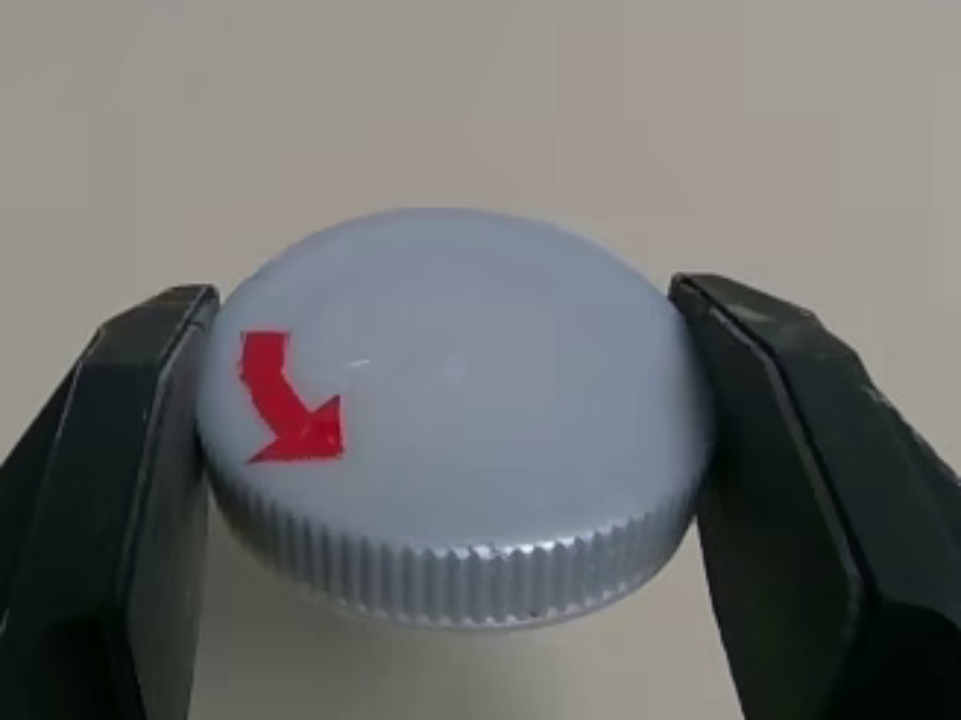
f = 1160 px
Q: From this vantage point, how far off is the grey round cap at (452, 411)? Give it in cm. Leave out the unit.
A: 10.5
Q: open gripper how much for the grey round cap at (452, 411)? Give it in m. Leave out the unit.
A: 0.048
